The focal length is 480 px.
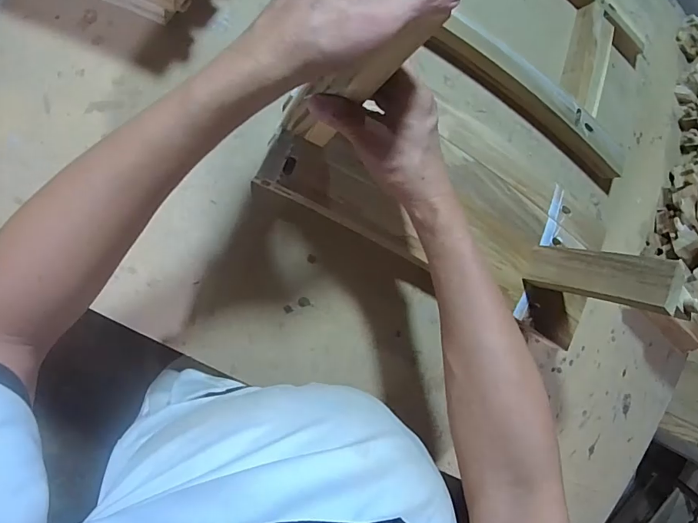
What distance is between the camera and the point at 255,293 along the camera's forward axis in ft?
1.61

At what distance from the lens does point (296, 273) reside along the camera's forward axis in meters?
0.51

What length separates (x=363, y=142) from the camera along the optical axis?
0.36 m

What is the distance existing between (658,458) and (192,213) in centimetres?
211.3

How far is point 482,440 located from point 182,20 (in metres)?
0.51

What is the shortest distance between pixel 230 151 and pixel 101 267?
265mm

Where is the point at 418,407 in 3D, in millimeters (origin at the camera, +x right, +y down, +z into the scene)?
(89, 177, 564)

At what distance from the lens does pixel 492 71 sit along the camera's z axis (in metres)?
0.55

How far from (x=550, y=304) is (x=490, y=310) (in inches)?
9.99

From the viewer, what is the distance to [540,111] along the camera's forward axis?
580 millimetres

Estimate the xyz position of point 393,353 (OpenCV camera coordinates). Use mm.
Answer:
(54, 107, 551)

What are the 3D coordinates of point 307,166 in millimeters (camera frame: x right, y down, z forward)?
(-39, -96, 471)

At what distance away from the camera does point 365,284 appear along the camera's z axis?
0.54 meters

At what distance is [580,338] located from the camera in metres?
0.65

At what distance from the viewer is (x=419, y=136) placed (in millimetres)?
357

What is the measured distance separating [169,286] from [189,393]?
0.12m

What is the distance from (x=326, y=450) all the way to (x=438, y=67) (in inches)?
18.38

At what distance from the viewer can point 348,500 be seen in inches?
10.19
